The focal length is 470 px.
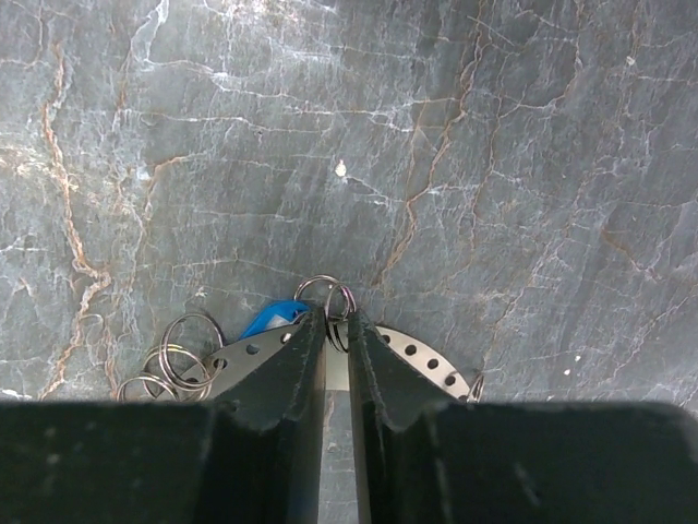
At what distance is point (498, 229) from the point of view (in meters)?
0.169

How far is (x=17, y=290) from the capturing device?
0.443 ft

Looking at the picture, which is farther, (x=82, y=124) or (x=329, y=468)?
(x=329, y=468)

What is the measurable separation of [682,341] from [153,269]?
22.3 centimetres

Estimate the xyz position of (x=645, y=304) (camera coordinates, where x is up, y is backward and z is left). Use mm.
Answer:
(-18, -199, -125)

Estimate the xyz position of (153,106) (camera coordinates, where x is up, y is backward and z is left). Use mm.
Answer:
(43, -129, 54)

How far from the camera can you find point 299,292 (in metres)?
0.157

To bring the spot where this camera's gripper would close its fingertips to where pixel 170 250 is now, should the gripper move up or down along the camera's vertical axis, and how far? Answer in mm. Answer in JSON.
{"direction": "up", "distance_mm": 21}

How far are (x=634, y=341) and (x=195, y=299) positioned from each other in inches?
7.17

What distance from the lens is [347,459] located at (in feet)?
0.611

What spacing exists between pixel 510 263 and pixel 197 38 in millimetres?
127

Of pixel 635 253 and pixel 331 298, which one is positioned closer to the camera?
pixel 331 298

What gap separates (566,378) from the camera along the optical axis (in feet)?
0.661

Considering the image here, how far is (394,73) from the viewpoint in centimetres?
14.2

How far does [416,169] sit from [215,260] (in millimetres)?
70

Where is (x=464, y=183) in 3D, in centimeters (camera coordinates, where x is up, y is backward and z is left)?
(2.6, -16.0, -3.9)

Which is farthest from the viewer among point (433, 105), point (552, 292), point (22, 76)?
point (552, 292)

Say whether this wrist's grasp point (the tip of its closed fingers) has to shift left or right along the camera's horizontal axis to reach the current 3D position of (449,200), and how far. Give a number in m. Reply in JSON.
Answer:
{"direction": "right", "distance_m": 0.038}

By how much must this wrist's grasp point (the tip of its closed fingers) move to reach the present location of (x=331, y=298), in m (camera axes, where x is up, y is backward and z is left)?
(0.005, -0.012, 0.002)

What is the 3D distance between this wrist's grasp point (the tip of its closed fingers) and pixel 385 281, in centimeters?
2.5

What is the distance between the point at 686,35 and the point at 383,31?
4.31 inches

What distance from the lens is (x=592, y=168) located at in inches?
6.72

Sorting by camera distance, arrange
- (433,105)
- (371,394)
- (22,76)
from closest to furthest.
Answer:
(371,394), (22,76), (433,105)

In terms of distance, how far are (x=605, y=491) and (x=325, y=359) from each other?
0.132 meters

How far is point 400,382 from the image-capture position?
0.287ft

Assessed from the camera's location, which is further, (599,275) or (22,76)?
(599,275)

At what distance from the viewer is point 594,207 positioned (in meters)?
0.177
